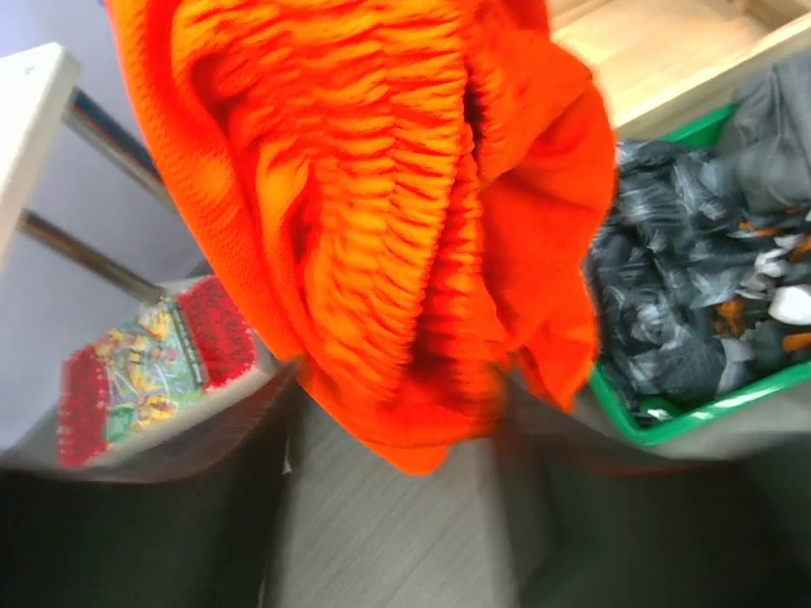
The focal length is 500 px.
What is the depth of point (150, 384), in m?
0.43
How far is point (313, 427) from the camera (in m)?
0.53
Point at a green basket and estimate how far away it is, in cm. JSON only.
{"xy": [700, 133], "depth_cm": 47.1}
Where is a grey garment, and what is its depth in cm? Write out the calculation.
Position in the image: (764, 145)
Edges: (763, 72), (763, 212)
Apparent span = 212 − 72 = 140 px
Actual span ≈ 12.0 cm
Distance = focal length × actual span / apparent span = 500 × 12.0 / 140 = 42.9 cm
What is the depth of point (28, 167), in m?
0.27
